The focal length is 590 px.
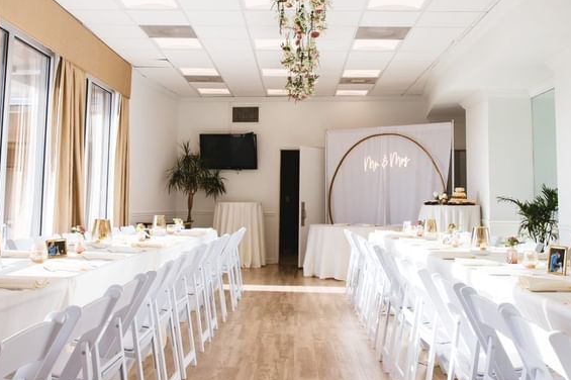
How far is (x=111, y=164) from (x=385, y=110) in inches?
222

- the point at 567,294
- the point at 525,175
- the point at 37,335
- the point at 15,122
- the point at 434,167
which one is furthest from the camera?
the point at 434,167

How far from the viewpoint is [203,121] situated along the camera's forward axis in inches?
474

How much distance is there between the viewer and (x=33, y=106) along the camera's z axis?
6.61 meters

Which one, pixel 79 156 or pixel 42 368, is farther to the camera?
pixel 79 156

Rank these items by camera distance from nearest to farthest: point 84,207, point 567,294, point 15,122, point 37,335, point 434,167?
point 37,335, point 567,294, point 15,122, point 84,207, point 434,167

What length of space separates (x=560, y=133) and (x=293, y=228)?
7766 millimetres

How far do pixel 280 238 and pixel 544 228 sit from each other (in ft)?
21.9

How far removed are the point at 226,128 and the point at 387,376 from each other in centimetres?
848

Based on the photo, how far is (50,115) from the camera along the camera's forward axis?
678 centimetres

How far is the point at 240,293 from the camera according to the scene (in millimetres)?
7392

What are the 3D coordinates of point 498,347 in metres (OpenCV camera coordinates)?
(0.83, 0.61, 2.32)

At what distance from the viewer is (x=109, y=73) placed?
820cm

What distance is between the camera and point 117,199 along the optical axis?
8.83 metres

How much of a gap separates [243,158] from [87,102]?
4.34 m

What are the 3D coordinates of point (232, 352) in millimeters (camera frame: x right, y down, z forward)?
(-422, 1297, 4779)

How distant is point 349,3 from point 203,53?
9.53 feet

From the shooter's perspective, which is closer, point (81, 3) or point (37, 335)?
point (37, 335)

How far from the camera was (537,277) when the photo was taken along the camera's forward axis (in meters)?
2.83

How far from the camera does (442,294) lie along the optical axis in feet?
9.41

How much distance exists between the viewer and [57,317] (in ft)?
5.71

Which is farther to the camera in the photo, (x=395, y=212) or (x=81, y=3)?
(x=395, y=212)

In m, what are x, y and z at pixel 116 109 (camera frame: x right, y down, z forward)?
(-2.58, -1.23, 8.90)
